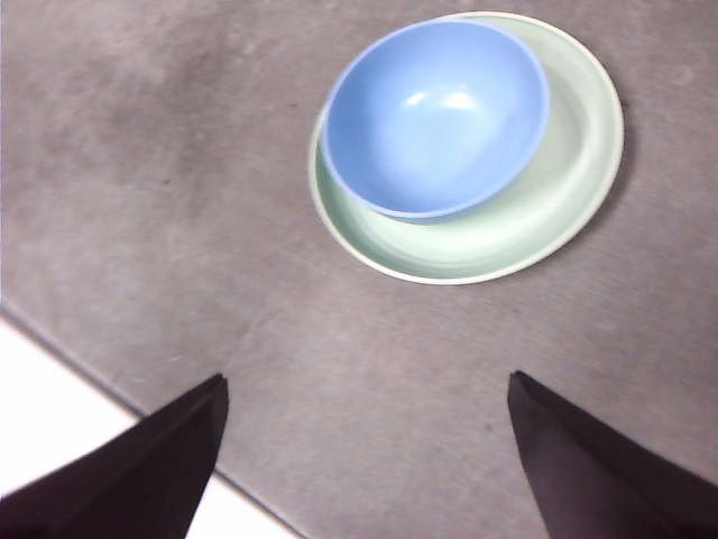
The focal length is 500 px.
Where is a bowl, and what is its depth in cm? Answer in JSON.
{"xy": [434, 119], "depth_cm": 37.7}
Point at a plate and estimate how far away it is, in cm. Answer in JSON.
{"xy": [562, 192], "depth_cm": 32.7}
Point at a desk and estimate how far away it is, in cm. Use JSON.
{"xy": [135, 168], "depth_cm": 43.3}
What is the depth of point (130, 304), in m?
0.390
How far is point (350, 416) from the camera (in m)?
0.320
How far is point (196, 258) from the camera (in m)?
0.388
